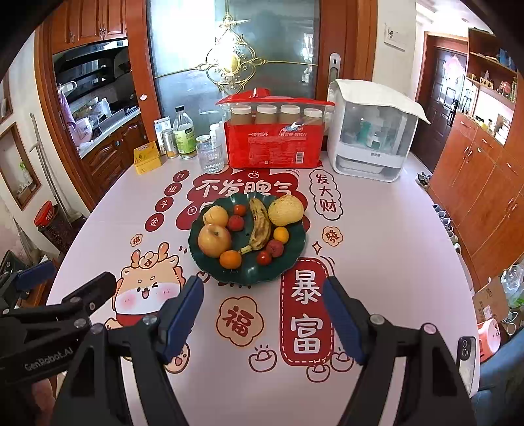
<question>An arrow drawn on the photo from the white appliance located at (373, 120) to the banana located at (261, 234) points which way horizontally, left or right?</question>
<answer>left</answer>
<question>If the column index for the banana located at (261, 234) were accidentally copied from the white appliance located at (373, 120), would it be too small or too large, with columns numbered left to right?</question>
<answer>too large</answer>
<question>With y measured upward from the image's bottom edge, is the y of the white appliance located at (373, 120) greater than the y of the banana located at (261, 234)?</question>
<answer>yes</answer>
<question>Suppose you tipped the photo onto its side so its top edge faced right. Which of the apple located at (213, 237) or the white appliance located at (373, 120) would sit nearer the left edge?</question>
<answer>the apple</answer>
